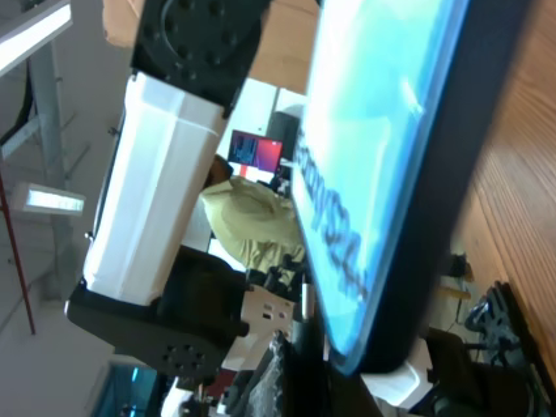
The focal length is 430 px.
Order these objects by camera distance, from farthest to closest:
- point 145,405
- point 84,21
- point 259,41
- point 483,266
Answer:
point 145,405 > point 84,21 > point 483,266 > point 259,41

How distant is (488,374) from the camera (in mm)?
421

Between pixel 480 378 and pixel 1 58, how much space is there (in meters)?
2.767

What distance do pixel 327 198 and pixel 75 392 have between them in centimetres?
436.9

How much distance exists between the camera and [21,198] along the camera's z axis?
9.696 ft

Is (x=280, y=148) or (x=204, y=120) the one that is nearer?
(x=204, y=120)

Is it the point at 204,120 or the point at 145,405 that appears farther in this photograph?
the point at 145,405

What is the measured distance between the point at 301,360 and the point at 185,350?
10.99 inches

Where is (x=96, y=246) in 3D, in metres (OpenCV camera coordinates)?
(-0.126, 0.027, 0.310)

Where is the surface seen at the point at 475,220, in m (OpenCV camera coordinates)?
(0.325, 0.019, 0.666)

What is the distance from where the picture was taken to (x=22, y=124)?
121.41 inches

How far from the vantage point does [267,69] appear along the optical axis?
32.18 inches

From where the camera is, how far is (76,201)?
3347 millimetres

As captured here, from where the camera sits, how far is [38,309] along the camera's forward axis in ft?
13.337

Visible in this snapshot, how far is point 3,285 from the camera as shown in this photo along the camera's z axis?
3.734m

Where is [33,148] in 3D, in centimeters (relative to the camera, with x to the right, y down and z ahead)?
(-183.3, -45.5, 338.4)

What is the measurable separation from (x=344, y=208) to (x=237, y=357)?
1.038 ft

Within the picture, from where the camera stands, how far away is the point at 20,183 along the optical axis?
2968 millimetres

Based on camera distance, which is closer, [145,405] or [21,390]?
[21,390]

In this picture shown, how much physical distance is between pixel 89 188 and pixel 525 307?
4100 mm

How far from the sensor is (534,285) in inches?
19.70

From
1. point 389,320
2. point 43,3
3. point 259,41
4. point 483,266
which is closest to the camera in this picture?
point 389,320

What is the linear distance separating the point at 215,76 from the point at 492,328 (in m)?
0.484
